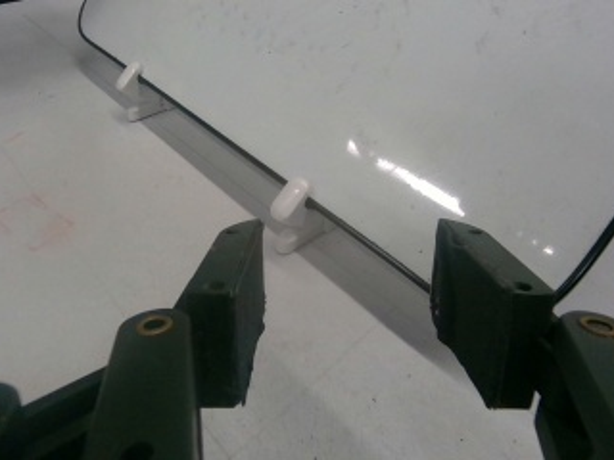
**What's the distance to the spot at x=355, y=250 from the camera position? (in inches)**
8.4 in.

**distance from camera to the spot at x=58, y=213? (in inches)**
9.2 in.

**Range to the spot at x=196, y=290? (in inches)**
2.9 in.

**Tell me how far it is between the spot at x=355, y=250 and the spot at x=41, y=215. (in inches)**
6.9 in.

